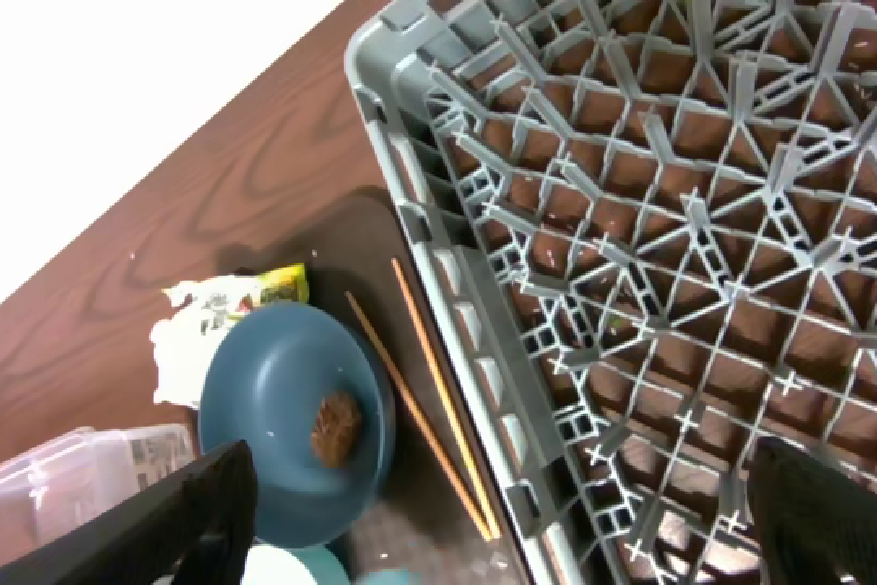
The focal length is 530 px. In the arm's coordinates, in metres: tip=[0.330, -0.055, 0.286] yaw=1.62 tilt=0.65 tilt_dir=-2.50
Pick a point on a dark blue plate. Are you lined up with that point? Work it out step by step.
Dark blue plate: at (289, 358)
Spot straight below the gripper: (674, 380)
Offset right in the picture: about -0.341 m
Offset up in the picture: about 0.010 m
Picture right, in the arm's axes = (cos(yaw), sin(yaw)) = (cos(1.62), sin(1.62)) = (-0.049, 0.999)
Picture up, in the arm's axes = (-sin(yaw), cos(yaw)) = (-0.999, -0.049)
Move = offset right * picture right + offset up * picture up = -0.341 * (-0.049, 0.999) + 0.010 * (-0.999, -0.049) = (0.007, -0.341) m
Target = tip + move = (0.330, -0.055) + (0.007, -0.341) = (0.337, -0.396) m
Distance to move = sqrt(0.007^2 + (-0.341)^2) = 0.341 m
Lined up (within 0.02 m)? 0.341 >= 0.02, so no
